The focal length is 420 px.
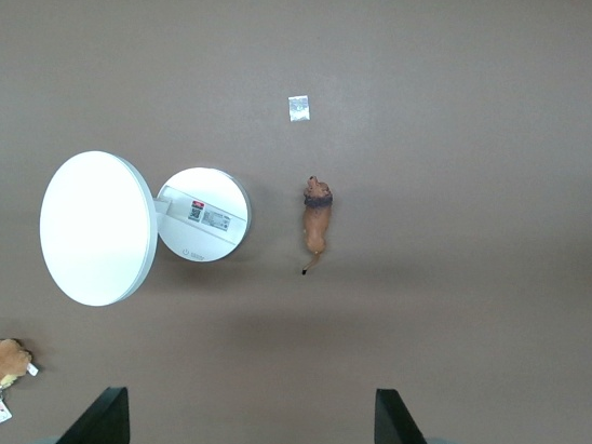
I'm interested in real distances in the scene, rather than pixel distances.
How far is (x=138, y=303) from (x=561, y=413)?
1.960 ft

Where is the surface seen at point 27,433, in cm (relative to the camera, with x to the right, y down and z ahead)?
(-39.8, 31.4, 58.7)

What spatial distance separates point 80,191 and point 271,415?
0.417 metres

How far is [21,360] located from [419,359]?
551 millimetres

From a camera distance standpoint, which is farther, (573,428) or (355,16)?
(573,428)

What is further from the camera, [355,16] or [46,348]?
[46,348]

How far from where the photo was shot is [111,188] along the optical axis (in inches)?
12.03

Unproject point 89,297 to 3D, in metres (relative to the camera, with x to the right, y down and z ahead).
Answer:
(-0.159, 0.058, 0.312)

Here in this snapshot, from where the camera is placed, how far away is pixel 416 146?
1.757 ft

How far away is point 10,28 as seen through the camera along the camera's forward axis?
0.525 m

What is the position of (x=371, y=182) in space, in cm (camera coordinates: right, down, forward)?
(9.5, -5.0, 54.1)

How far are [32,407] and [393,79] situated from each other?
0.677 meters

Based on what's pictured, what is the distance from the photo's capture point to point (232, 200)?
511 millimetres

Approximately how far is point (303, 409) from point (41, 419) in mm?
385

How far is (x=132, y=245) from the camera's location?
0.298 meters

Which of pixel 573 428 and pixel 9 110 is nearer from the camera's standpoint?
pixel 9 110

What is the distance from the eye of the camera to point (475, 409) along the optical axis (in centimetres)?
57.1

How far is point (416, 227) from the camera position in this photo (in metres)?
0.547

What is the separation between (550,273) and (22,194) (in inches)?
27.84

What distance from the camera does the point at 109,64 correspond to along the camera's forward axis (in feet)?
1.734

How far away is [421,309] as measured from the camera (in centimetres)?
55.8
